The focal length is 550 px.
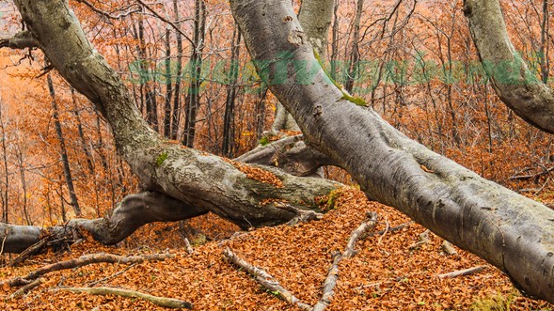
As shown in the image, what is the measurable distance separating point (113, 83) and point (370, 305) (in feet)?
14.1

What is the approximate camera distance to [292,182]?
20.9 ft

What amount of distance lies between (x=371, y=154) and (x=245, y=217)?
3.81 meters

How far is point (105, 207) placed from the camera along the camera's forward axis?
44.4 ft

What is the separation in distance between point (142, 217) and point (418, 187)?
510cm

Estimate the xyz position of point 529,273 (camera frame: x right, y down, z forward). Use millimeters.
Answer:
(1028, 488, 2154)

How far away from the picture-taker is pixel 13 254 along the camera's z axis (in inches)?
303

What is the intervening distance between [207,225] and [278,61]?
32.8 feet

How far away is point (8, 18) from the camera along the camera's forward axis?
15.0 meters

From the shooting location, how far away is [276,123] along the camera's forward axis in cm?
831

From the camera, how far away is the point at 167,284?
4.56 metres

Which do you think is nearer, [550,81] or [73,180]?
[550,81]

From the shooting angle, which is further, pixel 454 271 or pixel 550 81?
pixel 550 81

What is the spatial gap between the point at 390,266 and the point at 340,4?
11.8 metres

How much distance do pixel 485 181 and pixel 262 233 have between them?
346 cm

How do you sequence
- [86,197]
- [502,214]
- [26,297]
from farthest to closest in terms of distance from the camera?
1. [86,197]
2. [26,297]
3. [502,214]

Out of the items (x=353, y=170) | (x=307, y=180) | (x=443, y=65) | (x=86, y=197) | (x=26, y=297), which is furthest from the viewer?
(x=86, y=197)

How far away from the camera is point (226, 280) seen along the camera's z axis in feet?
14.7

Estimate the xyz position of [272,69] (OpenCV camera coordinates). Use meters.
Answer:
(-0.02, -0.44, 2.79)

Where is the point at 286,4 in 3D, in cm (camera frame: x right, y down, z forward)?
(5, -78, 280)

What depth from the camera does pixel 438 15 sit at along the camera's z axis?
43.7ft

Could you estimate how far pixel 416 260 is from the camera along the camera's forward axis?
4.14 m

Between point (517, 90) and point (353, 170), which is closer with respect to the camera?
point (353, 170)
